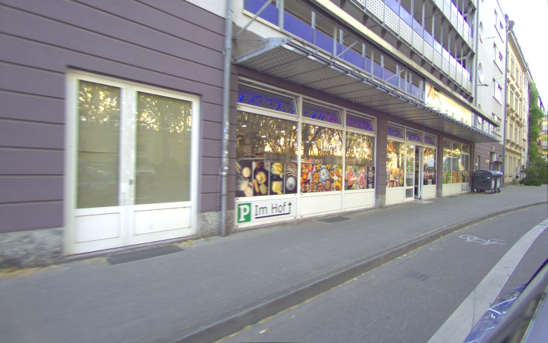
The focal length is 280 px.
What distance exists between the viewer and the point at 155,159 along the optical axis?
4.61 m

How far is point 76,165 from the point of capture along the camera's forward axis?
384cm

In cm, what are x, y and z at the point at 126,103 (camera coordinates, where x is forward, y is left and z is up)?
(427, 217, 94)

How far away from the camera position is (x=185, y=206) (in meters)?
4.94

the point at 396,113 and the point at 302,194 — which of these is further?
the point at 396,113

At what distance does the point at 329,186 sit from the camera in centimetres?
778

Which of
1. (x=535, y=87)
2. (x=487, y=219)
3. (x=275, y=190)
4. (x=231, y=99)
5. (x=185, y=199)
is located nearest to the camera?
(x=185, y=199)

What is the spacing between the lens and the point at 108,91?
4.13 m

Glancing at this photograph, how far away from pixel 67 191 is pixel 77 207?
1.03 feet

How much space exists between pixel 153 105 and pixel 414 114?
8867 millimetres

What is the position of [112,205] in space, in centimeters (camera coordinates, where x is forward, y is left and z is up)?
(412, 229, -52)

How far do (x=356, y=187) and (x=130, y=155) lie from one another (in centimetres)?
658

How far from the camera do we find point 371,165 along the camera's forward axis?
941cm

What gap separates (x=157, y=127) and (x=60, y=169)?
4.80 feet

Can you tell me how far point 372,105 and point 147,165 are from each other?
7.09 m

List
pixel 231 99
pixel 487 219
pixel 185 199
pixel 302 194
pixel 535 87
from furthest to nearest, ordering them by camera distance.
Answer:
pixel 535 87
pixel 487 219
pixel 302 194
pixel 231 99
pixel 185 199

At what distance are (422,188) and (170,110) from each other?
11.9 meters

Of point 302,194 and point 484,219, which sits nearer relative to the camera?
point 302,194

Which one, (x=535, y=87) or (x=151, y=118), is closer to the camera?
(x=151, y=118)

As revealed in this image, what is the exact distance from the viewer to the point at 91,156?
13.1ft

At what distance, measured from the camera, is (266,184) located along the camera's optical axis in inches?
245

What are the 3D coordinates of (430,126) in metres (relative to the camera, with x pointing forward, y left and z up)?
(12.76, -7.23, 1.79)

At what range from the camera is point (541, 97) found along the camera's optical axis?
4378cm
